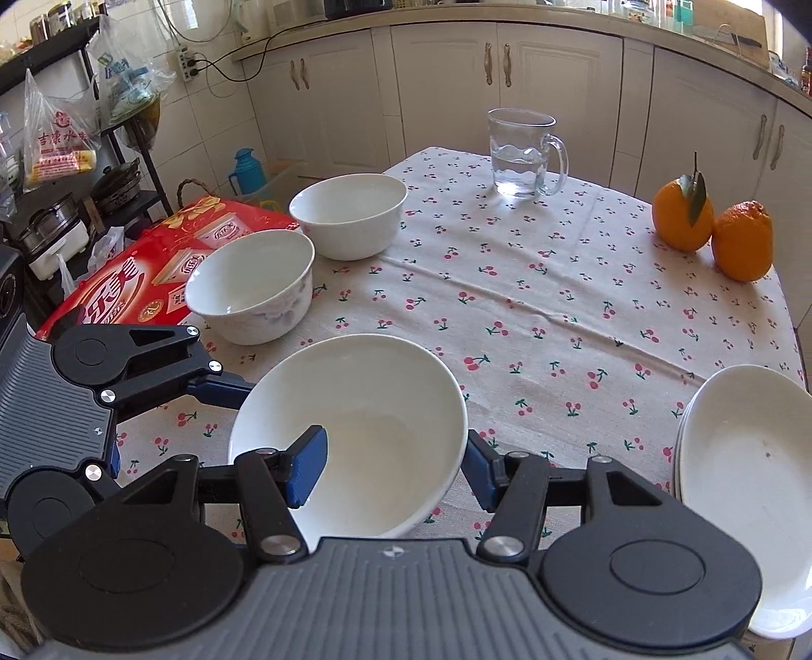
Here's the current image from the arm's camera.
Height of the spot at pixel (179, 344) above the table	8.3 centimetres
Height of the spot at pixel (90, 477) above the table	10.6 centimetres
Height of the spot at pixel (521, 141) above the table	7.6 centimetres
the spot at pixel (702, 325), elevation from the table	0.0 centimetres
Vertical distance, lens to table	20.2 centimetres
